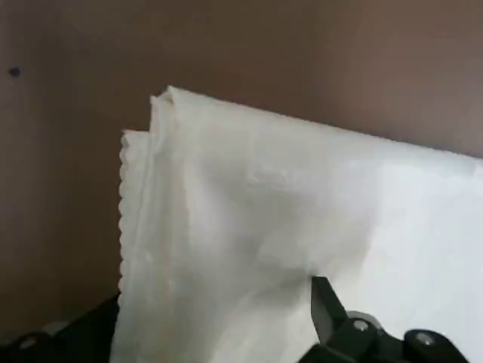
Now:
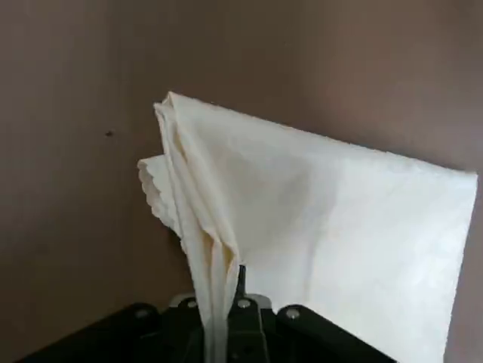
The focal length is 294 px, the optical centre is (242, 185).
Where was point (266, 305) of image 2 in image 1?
on the gripper
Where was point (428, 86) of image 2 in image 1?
[472, 51]
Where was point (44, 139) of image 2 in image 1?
out of view
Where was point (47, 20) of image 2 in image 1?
out of view
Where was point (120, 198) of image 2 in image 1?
[31, 184]
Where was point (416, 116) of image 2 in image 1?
[456, 89]
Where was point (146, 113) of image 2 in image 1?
[77, 44]
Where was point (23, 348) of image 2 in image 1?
out of view
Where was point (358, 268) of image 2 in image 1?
[389, 288]
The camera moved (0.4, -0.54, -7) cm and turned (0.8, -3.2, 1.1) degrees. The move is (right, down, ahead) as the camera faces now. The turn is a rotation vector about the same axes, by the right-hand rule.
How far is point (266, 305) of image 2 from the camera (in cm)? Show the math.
Match in image 1: it moves with the camera, so can't triangulate
Depth ≈ 11.3 cm
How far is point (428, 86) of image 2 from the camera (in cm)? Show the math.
Match in image 1: (472, 51)
Lens distortion: small
Corrected for the turn = (472, 51) rotated by (-0.8, 3.2, -1.1) degrees = (495, 45)
Shift in x = 495 − 428 = 67 px
Pixels from centre = 495 − 242 = 253 px
Depth = (focal length × move right − pixels from centre × move ahead) ÷ shift = (294 × 0.4 − 253 × (-7)) ÷ 67 = (117.6 − (-1771)) ÷ 67 = 1888.6 ÷ 67 = 28.2 cm
